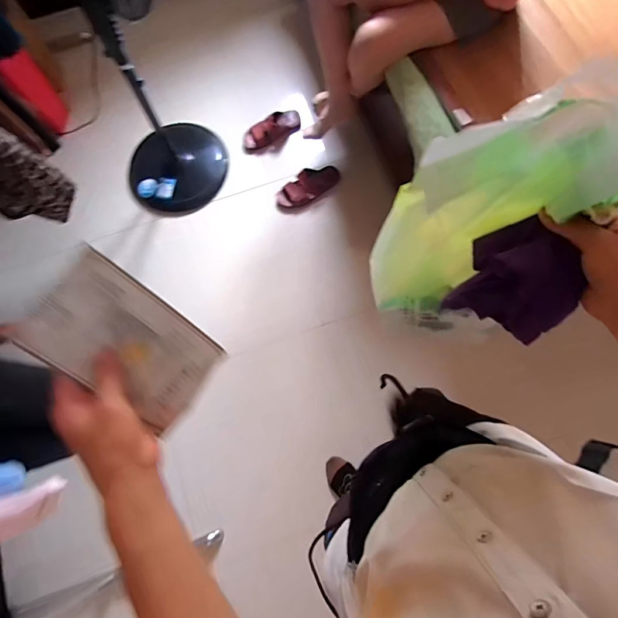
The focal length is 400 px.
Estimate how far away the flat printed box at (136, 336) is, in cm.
36.4
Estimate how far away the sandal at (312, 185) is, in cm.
146.9
